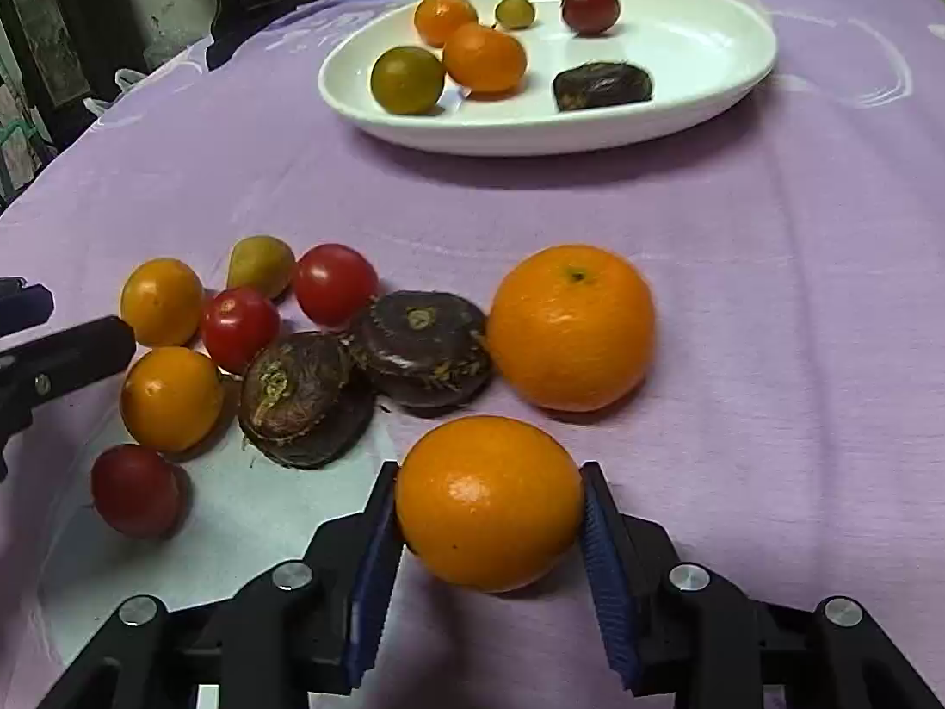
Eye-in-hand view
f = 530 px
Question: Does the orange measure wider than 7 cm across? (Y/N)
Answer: N

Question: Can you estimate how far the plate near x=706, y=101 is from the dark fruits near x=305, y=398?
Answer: The straight-line distance between the dark fruits and the plate is 17.9 cm.

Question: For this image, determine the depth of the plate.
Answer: Judging by eye, the plate is 18.0 cm from the camera.

